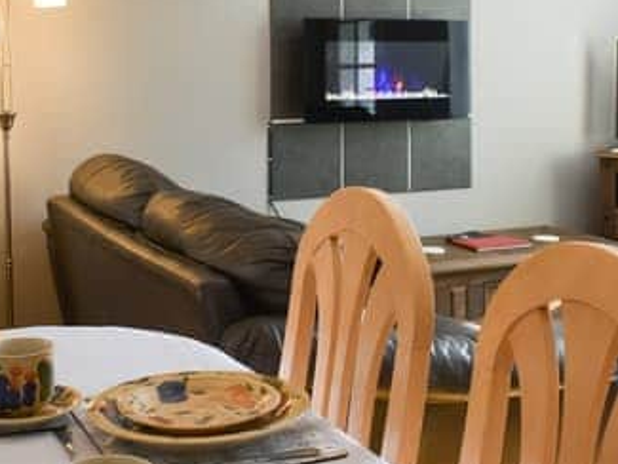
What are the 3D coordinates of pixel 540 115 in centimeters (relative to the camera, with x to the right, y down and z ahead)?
(110, -55, 559)

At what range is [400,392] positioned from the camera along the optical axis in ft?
5.52

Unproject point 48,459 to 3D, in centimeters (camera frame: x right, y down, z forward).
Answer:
(-30, 26, 140)

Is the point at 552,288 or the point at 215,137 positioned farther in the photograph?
the point at 215,137

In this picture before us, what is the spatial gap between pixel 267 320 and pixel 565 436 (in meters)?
1.39

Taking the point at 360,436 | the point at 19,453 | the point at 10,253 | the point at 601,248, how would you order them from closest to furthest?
1. the point at 601,248
2. the point at 19,453
3. the point at 360,436
4. the point at 10,253

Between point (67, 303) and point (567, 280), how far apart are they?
3.30 metres

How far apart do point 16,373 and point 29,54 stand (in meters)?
3.20

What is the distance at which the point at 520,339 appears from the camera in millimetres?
1365

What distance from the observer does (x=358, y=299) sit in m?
1.82

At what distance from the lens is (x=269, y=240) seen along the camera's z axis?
2.67 m

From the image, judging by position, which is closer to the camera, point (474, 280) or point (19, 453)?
point (19, 453)

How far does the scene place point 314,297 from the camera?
78.6 inches

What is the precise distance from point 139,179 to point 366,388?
199 cm

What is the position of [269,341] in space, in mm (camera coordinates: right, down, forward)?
(-84, 233, 2560)

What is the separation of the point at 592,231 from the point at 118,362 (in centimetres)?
433

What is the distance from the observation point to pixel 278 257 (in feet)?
8.66

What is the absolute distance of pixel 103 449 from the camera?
4.65 feet

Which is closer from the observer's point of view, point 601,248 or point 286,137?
point 601,248

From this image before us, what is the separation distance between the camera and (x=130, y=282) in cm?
320

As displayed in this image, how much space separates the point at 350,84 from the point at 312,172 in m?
0.40

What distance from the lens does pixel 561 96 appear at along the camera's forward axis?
5.63 m

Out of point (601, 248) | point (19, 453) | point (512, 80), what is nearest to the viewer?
point (601, 248)
